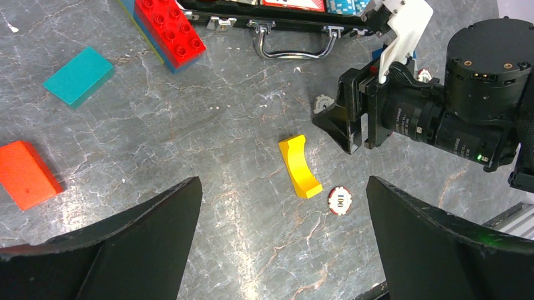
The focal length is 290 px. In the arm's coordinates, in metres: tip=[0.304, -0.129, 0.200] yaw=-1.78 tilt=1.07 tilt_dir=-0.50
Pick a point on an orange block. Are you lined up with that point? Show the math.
Orange block: at (28, 181)
Going straight down, the gripper lands at: (203, 181)
Offset right in the image: about -0.142 m
Offset up in the image: about 0.000 m
Image right, in the arm's axes = (cos(yaw), sin(yaw)) = (cos(-1.78), sin(-1.78)) = (-0.208, -0.978)
Image up, in the arm's axes = (-sin(yaw), cos(yaw)) = (0.978, -0.208)
Move = offset right * image right + offset up * image up = -0.142 * (-0.208, -0.978) + 0.000 * (0.978, -0.208) = (0.030, 0.139) m
New position = tip + move = (0.304, -0.129) + (0.030, 0.139) = (0.334, 0.010) m
Length of the move = sqrt(0.030^2 + 0.139^2) = 0.142 m
Lined up (within 0.02 m)? 0.142 >= 0.02, so no
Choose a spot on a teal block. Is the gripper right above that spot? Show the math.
Teal block: at (81, 76)
Going straight down, the gripper lands at: (203, 181)
Offset right in the image: about -0.113 m
Offset up in the image: about 0.090 m
Image right, in the arm's axes = (cos(yaw), sin(yaw)) = (cos(-1.78), sin(-1.78)) = (-0.208, -0.978)
Image up, in the arm's axes = (-sin(yaw), cos(yaw)) = (0.978, -0.208)
Move = offset right * image right + offset up * image up = -0.113 * (-0.208, -0.978) + 0.090 * (0.978, -0.208) = (0.112, 0.092) m
New position = tip + move = (0.304, -0.129) + (0.112, 0.092) = (0.416, -0.037) m
Length of the move = sqrt(0.112^2 + 0.092^2) = 0.145 m
Lined up (within 0.02 m)? 0.145 >= 0.02, so no
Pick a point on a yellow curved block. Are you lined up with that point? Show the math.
Yellow curved block: at (307, 185)
Going straight down, the gripper lands at: (203, 181)
Offset right in the image: about 0.124 m
Offset up in the image: about -0.005 m
Image right, in the arm's axes = (cos(yaw), sin(yaw)) = (cos(-1.78), sin(-1.78)) = (-0.208, -0.978)
Image up, in the arm's axes = (-sin(yaw), cos(yaw)) = (0.978, -0.208)
Move = offset right * image right + offset up * image up = 0.124 * (-0.208, -0.978) + (-0.005) * (0.978, -0.208) = (-0.031, -0.120) m
New position = tip + move = (0.304, -0.129) + (-0.031, -0.120) = (0.273, -0.249) m
Length of the move = sqrt((-0.031)^2 + (-0.120)^2) = 0.124 m
Lined up (within 0.02 m)? 0.124 >= 0.02, so no
